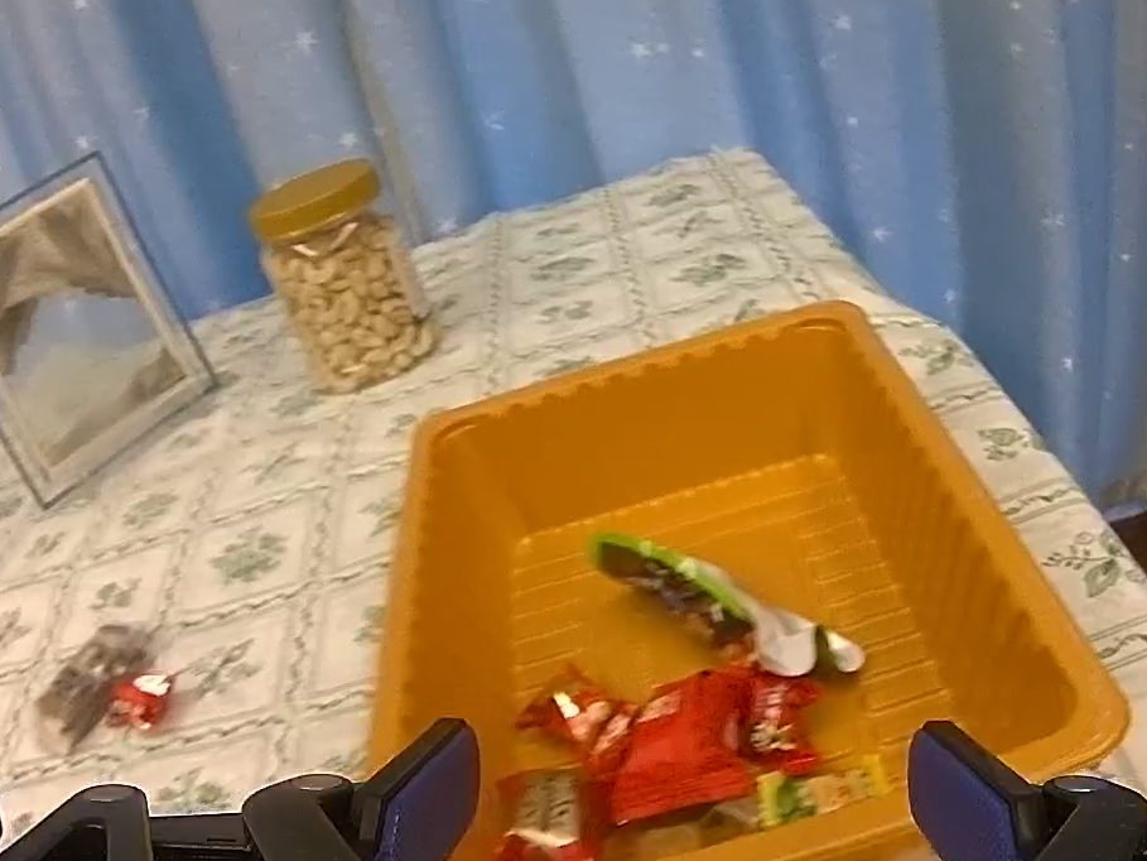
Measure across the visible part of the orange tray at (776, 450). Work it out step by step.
Actual span ≈ 21.4 cm
Edge pixels: (373, 715), (1013, 533)
Span in pixels = √((1013 − 373)² + (715 − 533)²) = 665 px
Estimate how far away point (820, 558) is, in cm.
39.7
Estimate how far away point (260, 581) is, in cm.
47.4
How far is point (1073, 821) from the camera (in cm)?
8.3
